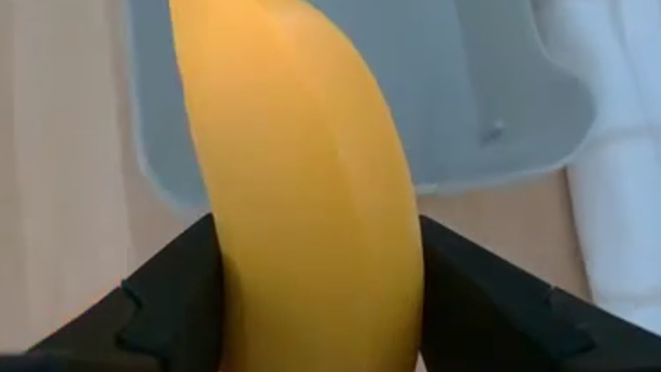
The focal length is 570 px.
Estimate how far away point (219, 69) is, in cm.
8.5
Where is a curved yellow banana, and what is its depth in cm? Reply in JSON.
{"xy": [305, 168], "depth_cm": 8.0}
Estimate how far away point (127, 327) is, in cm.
6.4
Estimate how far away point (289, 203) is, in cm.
8.1
